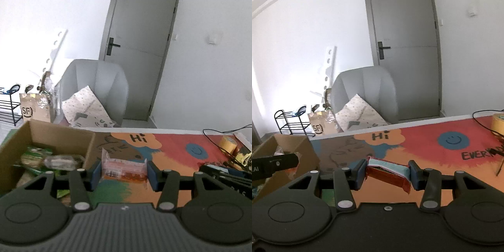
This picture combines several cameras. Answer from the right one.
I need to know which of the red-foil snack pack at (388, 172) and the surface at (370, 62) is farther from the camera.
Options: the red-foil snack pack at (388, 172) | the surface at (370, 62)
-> the surface at (370, 62)
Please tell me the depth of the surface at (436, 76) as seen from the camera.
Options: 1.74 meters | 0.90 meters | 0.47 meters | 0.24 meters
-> 1.74 meters
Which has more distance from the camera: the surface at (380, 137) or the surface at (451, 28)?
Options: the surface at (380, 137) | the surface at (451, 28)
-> the surface at (451, 28)
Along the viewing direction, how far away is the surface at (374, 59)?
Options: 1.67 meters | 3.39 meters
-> 1.67 meters
